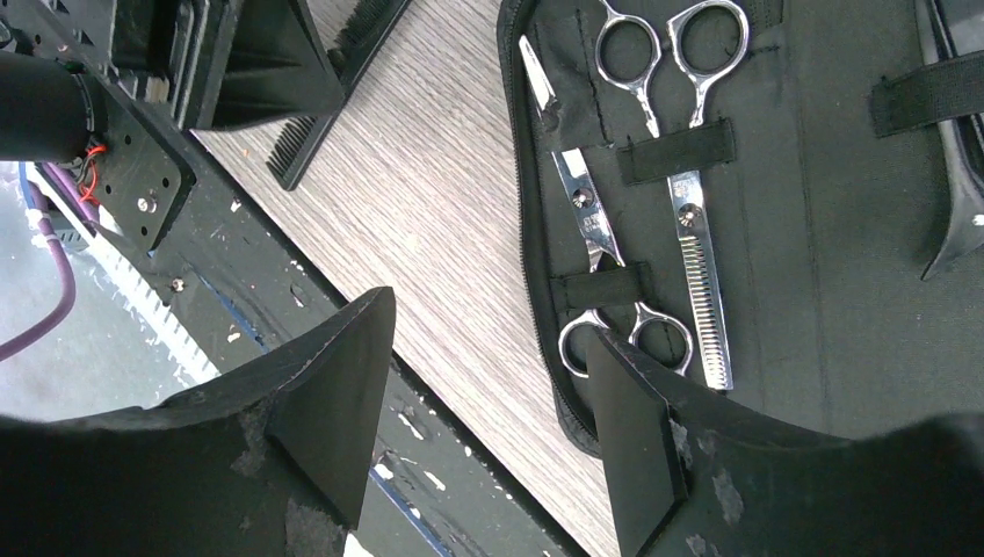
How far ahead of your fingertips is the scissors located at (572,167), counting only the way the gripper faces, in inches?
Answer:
Ignoring sideways offset, the scissors located at (572,167) are ahead of the fingertips along the tool axis by 3.3 inches.
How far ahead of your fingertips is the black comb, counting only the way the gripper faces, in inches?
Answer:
Ignoring sideways offset, the black comb is ahead of the fingertips along the tool axis by 5.4 inches.
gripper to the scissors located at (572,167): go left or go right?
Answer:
Measured against the claw, the scissors located at (572,167) lie right.
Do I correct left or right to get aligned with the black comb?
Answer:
In the photo, the black comb is found to the left of the gripper.
